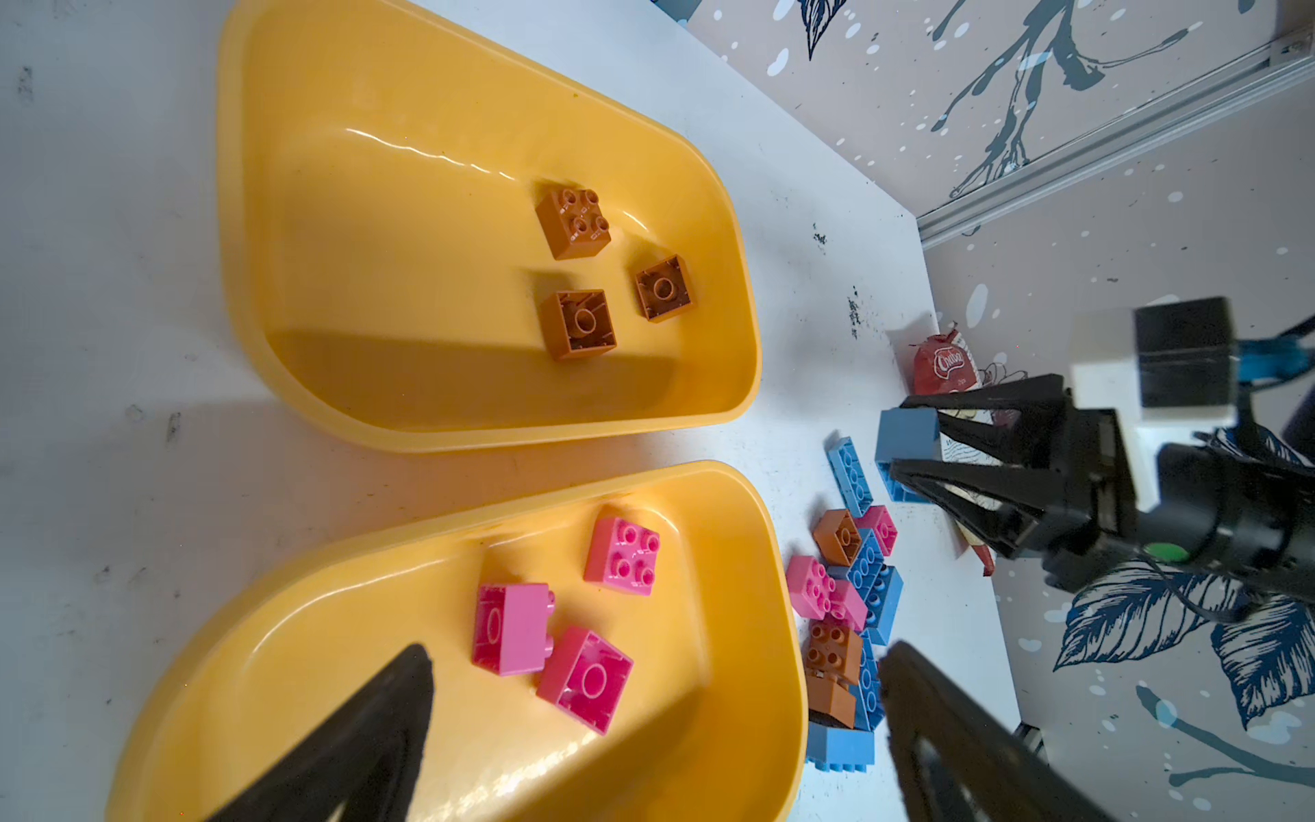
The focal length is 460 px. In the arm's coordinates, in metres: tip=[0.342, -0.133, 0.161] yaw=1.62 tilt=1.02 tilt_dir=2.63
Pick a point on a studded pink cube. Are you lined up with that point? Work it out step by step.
Studded pink cube: at (623, 549)
Going straight down, the gripper lands at: (437, 618)
Gap right in the picture ≈ 0.083 m
Gap up in the picture ≈ 0.027 m
Picture right, in the arm's axes = (cos(yaw), sin(yaw)) = (cos(1.62), sin(1.62)) = (-0.049, 0.999)
Picture up, in the arm's axes = (-sin(yaw), cos(yaw)) = (-0.999, -0.049)
Move = gap right × picture right + gap up × picture up = 0.083 × (-0.049, 0.999) + 0.027 × (-0.999, -0.049) = (-0.031, 0.082) m
New position = tip + move = (0.342, -0.133) + (-0.031, 0.082) = (0.311, -0.051) m
Length of the move = √((-0.031)² + 0.082²) = 0.088 m
Lined up (within 0.02 m)? 0.088 ≥ 0.02, so no
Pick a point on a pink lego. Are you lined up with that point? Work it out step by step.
Pink lego: at (586, 672)
Going straight down, the gripper lands at: (437, 618)
Gap right in the picture ≈ 0.061 m
Gap up in the picture ≈ -0.023 m
Picture right, in the arm's axes = (cos(yaw), sin(yaw)) = (cos(1.62), sin(1.62)) = (-0.049, 0.999)
Picture up, in the arm's axes = (-sin(yaw), cos(yaw)) = (-0.999, -0.049)
Move = gap right × picture right + gap up × picture up = 0.061 × (-0.049, 0.999) + (-0.023) × (-0.999, -0.049) = (0.020, 0.062) m
New position = tip + move = (0.342, -0.133) + (0.020, 0.062) = (0.362, -0.071) m
Length of the move = √(0.020² + 0.062²) = 0.065 m
Lined up (within 0.02 m)? 0.065 ≥ 0.02, so no
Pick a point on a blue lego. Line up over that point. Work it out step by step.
Blue lego: at (911, 426)
Going straight down, the gripper lands at: (437, 618)
Gap right in the picture ≈ 0.234 m
Gap up in the picture ≈ 0.097 m
Picture right, in the arm's axes = (cos(yaw), sin(yaw)) = (cos(1.62), sin(1.62)) = (-0.049, 0.999)
Picture up, in the arm's axes = (-sin(yaw), cos(yaw)) = (-0.999, -0.049)
Move = gap right × picture right + gap up × picture up = 0.234 × (-0.049, 0.999) + 0.097 × (-0.999, -0.049) = (-0.108, 0.229) m
New position = tip + move = (0.342, -0.133) + (-0.108, 0.229) = (0.234, 0.096) m
Length of the move = √((-0.108)² + 0.229²) = 0.253 m
Lined up before moving (within 0.02 m)? 0.253 ≥ 0.02, so no
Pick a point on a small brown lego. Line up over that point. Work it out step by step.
Small brown lego: at (572, 220)
Going straight down, the gripper lands at: (437, 618)
Gap right in the picture ≈ 0.039 m
Gap up in the picture ≈ 0.194 m
Picture right, in the arm's axes = (cos(yaw), sin(yaw)) = (cos(1.62), sin(1.62)) = (-0.049, 0.999)
Picture up, in the arm's axes = (-sin(yaw), cos(yaw)) = (-0.999, -0.049)
Move = gap right × picture right + gap up × picture up = 0.039 × (-0.049, 0.999) + 0.194 × (-0.999, -0.049) = (-0.196, 0.029) m
New position = tip + move = (0.342, -0.133) + (-0.196, 0.029) = (0.146, -0.104) m
Length of the move = √((-0.196)² + 0.029²) = 0.198 m
Lined up before moving (within 0.02 m)? 0.198 ≥ 0.02, so no
